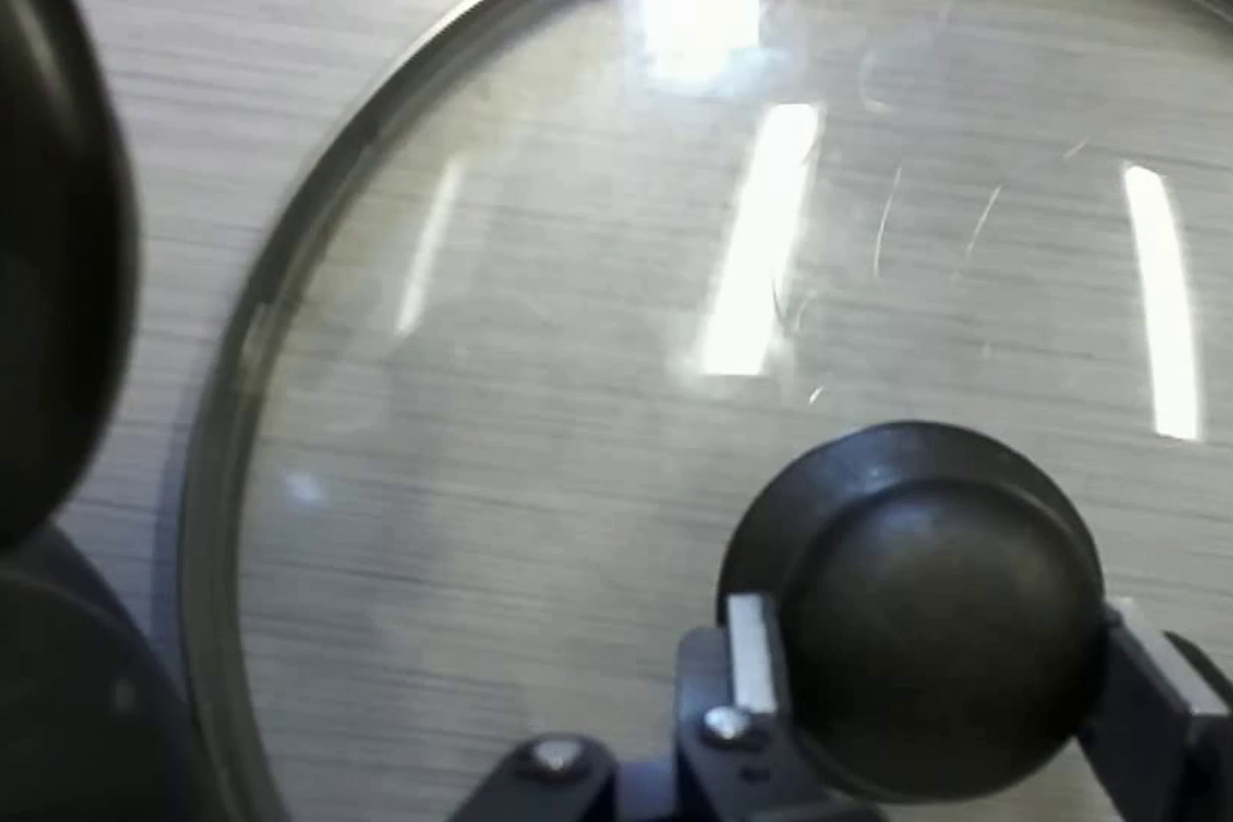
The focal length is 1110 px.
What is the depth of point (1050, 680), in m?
0.155
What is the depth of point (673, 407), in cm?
20.9
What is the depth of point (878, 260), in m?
0.207
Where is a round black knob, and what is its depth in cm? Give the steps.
Location: (911, 546)
Opposite edges: (836, 439), (1021, 778)
Size in the image = √((1021 − 836)² + (778 − 439)²) = 386 px
Real size ≈ 5.7 cm
Depth = focal length × real size ÷ size in the image = 1110 × 5.7 ÷ 386 = 16.4 cm
